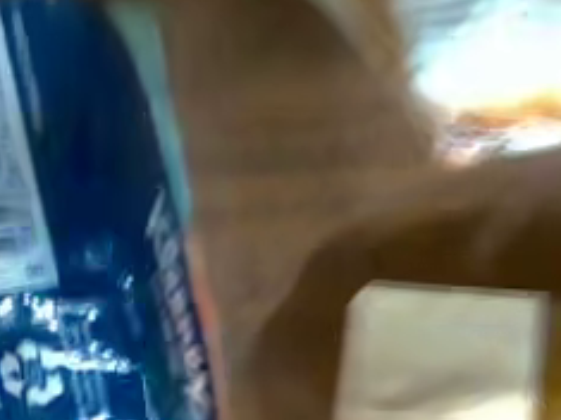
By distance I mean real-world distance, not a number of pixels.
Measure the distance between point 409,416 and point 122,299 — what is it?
7.9 centimetres

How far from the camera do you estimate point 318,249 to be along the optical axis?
204 millimetres

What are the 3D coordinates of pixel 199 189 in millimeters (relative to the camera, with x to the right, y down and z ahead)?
(-22, -5, 202)

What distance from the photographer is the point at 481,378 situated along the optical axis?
6.87 inches

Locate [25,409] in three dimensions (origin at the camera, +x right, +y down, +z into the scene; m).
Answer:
(-0.047, 0.036, 0.137)

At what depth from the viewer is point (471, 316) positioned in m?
0.18

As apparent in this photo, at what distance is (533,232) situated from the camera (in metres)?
0.20

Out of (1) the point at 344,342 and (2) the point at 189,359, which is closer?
(2) the point at 189,359

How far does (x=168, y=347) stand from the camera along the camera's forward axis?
142 mm

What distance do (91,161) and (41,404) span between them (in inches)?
1.78

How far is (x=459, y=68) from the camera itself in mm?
130

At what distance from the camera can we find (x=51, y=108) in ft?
0.41

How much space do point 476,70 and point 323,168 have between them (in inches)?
2.89

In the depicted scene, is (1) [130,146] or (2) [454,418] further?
(2) [454,418]

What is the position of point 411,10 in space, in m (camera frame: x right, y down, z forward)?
(0.021, -0.032, 0.130)

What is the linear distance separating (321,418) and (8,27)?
0.14 m

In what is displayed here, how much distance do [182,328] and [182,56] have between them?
7.8 centimetres

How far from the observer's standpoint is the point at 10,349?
13.4 cm

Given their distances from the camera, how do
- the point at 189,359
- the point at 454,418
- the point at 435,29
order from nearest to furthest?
the point at 435,29
the point at 189,359
the point at 454,418

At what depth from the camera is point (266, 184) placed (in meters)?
0.20

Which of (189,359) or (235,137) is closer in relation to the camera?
(189,359)

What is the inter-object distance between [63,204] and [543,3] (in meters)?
0.09

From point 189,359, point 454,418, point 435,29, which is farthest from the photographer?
point 454,418
